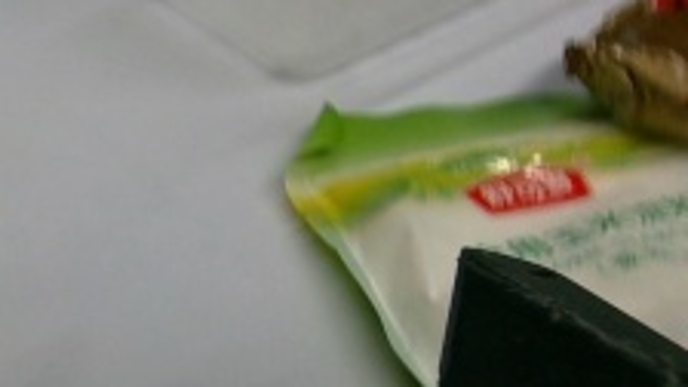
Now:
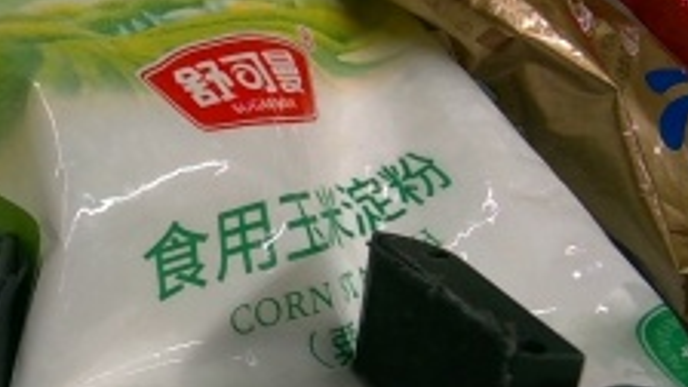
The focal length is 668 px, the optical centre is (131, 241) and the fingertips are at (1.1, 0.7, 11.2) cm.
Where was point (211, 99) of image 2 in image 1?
[499, 200]
